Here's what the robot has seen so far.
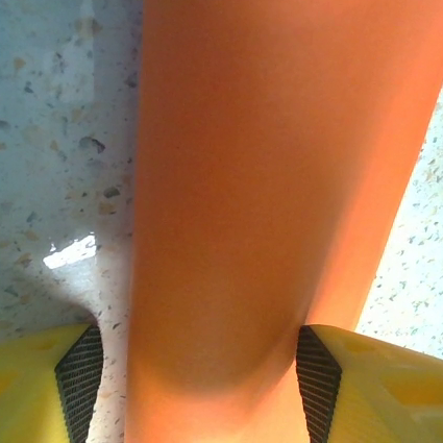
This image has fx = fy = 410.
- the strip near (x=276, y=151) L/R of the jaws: right
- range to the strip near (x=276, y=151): 3.0 in
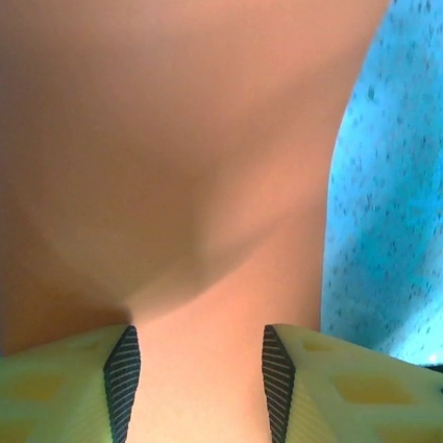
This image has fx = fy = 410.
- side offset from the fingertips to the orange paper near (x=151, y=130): left 0.4 in
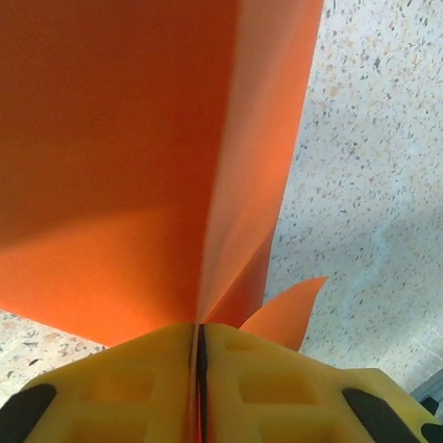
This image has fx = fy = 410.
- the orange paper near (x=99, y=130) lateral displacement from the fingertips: left 1.0 in
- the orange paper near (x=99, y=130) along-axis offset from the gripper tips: 1.0 in
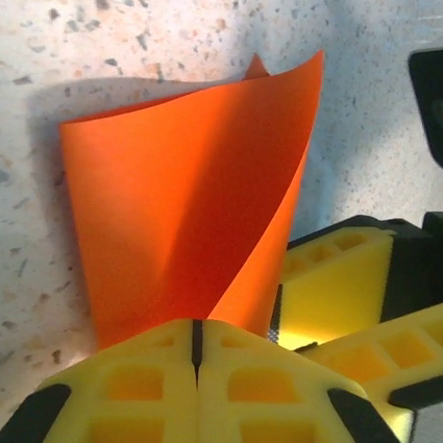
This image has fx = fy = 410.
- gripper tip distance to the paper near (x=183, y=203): 1.3 in
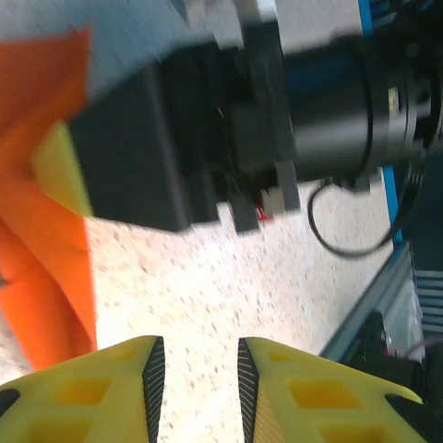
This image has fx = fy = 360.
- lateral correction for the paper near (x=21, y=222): left 3.0 in
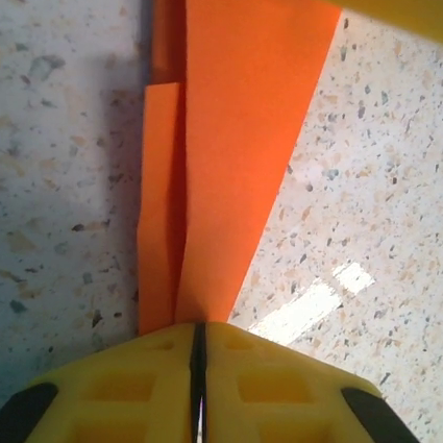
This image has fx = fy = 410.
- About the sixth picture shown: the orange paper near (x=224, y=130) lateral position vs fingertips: right 0.2 in
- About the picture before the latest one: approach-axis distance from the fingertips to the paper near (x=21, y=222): 2.7 in
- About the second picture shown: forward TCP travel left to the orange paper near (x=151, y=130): 0.3 in
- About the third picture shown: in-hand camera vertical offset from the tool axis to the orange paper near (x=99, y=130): up 1.6 in
